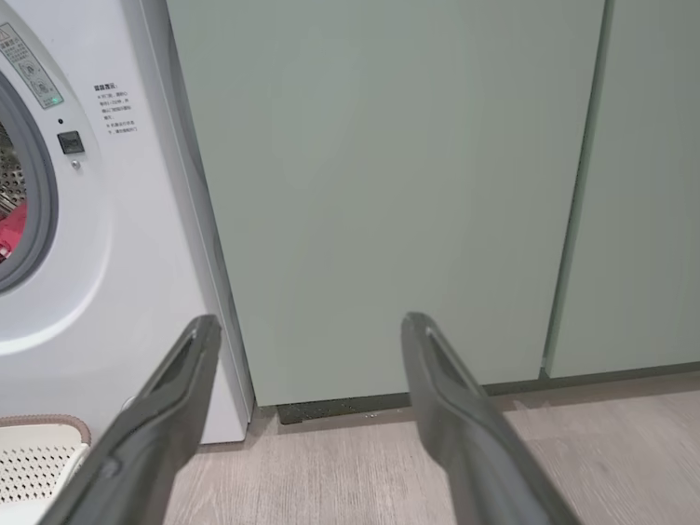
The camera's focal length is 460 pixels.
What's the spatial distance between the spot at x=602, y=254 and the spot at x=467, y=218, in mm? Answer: 191 millimeters
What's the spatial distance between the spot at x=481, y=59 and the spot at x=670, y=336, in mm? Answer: 497 millimeters
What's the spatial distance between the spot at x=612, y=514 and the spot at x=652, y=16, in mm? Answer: 585 millimeters
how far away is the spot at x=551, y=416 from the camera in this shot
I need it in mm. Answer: 753 millimeters
